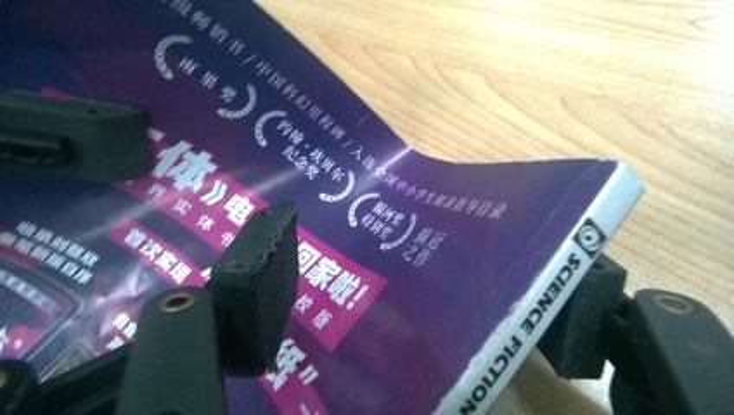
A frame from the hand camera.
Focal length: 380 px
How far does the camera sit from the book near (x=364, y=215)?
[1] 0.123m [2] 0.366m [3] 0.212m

[1] 0.123m

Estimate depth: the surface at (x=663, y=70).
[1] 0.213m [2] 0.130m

[2] 0.130m

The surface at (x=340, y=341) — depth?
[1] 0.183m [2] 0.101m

[2] 0.101m

